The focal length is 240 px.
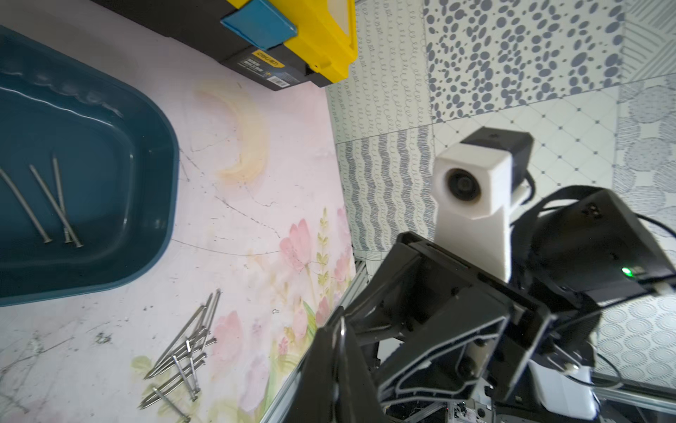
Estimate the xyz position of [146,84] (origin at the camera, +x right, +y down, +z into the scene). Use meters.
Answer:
(-0.218, -0.133, 0.277)

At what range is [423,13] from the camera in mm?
571

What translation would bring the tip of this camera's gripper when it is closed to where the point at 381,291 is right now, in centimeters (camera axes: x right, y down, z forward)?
(2.9, -0.1, 5.1)

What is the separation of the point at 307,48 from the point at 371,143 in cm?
43.3

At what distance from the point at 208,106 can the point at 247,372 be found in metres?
0.391

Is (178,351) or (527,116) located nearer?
(178,351)

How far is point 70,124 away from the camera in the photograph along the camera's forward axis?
0.219 metres

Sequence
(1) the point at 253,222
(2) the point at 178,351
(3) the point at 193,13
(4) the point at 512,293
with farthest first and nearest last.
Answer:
(1) the point at 253,222 → (2) the point at 178,351 → (3) the point at 193,13 → (4) the point at 512,293

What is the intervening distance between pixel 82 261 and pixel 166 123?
5.61 inches

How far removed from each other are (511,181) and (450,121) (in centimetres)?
56.0

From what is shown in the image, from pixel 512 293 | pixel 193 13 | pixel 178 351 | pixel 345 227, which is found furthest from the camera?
pixel 345 227

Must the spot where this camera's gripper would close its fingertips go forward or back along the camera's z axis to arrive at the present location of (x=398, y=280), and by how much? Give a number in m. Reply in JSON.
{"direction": "forward", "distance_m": 0.060}

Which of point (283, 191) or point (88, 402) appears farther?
point (283, 191)

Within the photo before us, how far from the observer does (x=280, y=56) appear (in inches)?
13.43

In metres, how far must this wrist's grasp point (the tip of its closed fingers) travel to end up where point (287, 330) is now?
0.430

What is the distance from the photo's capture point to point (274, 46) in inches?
11.80

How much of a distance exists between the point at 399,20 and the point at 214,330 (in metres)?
0.738

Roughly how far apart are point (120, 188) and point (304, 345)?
0.437m

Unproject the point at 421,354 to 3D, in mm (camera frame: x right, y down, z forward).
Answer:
(43, 67, 114)

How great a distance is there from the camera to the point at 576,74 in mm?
479

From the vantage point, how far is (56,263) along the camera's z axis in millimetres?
206

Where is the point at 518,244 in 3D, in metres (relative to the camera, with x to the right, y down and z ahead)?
(0.149, 0.029, 0.190)

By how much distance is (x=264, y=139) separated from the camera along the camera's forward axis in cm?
44.1

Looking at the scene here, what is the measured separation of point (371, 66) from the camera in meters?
0.656

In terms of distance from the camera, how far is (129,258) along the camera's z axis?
22.6 centimetres

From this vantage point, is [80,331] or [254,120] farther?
[254,120]

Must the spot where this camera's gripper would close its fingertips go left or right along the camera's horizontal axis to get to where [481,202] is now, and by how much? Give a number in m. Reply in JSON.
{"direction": "right", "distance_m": 0.077}
